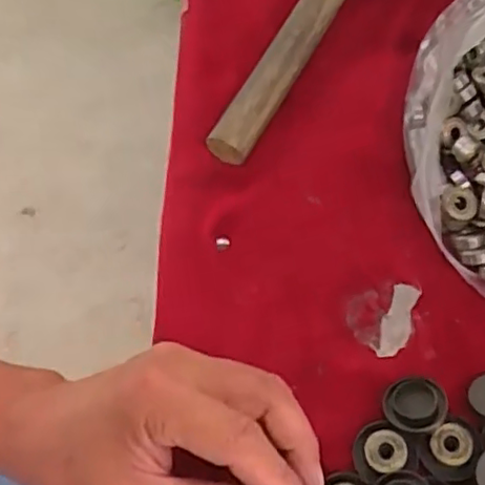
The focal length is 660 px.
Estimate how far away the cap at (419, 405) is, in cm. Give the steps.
Edge pixels: (382, 405), (448, 405)
Real size ≈ 3.5 cm
Size in pixels = 448 - 382 = 66 px
Depth = focal length × real size / size in pixels = 660 × 3.5 / 66 = 35.0 cm
